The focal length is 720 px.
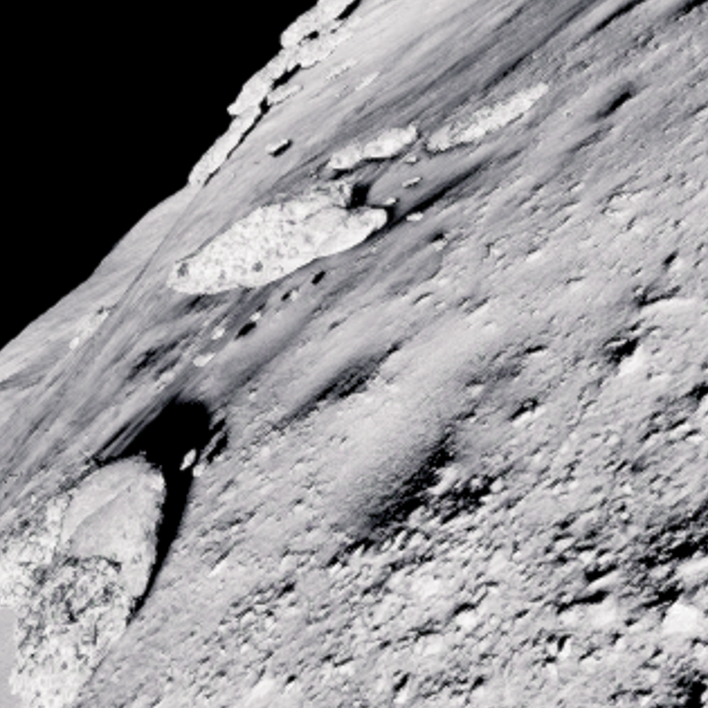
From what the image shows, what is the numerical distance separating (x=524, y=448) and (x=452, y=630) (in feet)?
2.00

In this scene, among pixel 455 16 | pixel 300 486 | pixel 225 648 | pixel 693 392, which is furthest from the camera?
pixel 455 16

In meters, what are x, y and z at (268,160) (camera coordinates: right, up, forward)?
(-1.72, 3.94, 14.12)

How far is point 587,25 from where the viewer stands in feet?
19.0

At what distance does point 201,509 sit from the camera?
3.52 metres

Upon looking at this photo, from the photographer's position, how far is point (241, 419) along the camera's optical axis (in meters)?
4.07

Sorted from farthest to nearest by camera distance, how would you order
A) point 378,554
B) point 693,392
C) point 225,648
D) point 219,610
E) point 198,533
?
1. point 198,533
2. point 219,610
3. point 225,648
4. point 378,554
5. point 693,392

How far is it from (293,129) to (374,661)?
546 inches

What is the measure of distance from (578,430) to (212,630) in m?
1.49

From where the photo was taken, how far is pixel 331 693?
84.8 inches

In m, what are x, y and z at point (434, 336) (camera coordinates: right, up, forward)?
(0.37, 0.10, 3.29)

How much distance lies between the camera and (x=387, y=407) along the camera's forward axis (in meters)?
3.08

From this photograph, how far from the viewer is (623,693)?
1.62m

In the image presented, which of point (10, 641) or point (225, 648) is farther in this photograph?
point (10, 641)

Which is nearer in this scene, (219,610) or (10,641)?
(219,610)

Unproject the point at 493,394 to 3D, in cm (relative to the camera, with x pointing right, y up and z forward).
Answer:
(51, -13, 267)

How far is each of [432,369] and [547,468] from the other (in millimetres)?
925

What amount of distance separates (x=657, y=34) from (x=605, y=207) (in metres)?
2.18

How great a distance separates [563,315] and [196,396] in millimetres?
2888

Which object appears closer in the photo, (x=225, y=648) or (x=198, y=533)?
(x=225, y=648)

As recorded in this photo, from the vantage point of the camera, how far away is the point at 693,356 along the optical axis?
7.08 feet

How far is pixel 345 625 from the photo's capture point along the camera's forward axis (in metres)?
2.31

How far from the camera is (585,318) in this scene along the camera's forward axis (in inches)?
104
